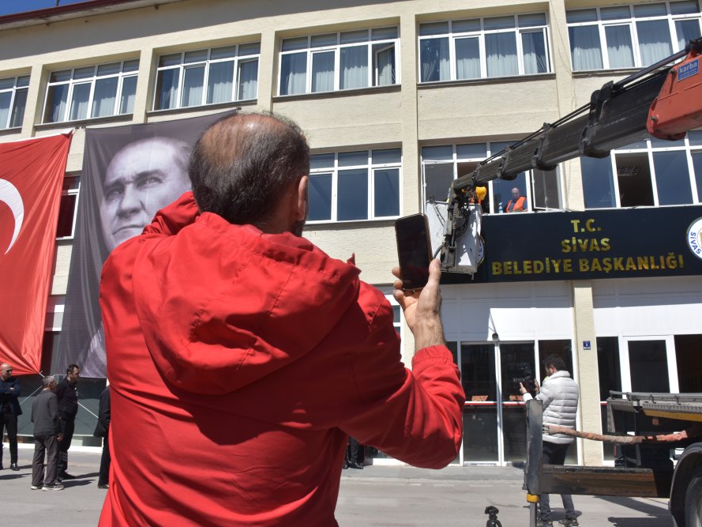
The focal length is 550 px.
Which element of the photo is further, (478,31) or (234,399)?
(478,31)

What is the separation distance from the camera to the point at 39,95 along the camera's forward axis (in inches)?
720

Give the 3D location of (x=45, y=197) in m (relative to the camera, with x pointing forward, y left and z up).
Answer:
(16.52, 9.07, 1.97)

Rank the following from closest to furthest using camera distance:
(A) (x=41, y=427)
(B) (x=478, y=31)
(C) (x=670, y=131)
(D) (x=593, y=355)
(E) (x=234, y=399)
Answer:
(E) (x=234, y=399) → (C) (x=670, y=131) → (A) (x=41, y=427) → (D) (x=593, y=355) → (B) (x=478, y=31)

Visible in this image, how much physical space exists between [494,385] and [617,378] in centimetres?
279

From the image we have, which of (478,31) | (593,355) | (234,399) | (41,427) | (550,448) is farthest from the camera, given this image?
(478,31)

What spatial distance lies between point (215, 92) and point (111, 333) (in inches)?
680

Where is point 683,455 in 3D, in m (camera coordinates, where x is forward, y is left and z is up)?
(4.63, -2.80, -1.62)

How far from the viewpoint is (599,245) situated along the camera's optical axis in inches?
523

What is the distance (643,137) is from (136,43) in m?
16.2

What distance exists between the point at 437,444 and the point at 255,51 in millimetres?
17622

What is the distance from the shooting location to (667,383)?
12.6m

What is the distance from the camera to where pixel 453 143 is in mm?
15014

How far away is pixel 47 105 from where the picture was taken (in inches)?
730

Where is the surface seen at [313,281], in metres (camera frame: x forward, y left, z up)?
(0.99, 0.07, -0.03)

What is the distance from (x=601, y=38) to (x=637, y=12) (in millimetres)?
1170

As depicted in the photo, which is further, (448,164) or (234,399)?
(448,164)

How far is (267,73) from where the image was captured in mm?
16344

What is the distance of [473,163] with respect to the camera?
1480cm

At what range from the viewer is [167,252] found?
3.63 ft

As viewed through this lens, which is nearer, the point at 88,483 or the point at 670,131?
the point at 670,131

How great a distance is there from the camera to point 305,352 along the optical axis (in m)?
0.98

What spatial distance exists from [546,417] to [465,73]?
11190mm
